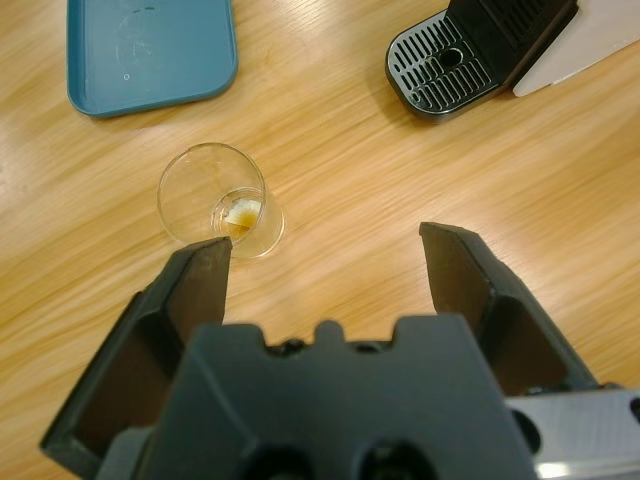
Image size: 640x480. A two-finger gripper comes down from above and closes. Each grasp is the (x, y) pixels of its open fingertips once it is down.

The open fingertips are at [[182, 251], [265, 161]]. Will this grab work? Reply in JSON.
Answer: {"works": true}

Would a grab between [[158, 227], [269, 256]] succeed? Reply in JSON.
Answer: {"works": true}

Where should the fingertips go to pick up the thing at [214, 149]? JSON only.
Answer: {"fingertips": [[189, 256], [260, 156]]}

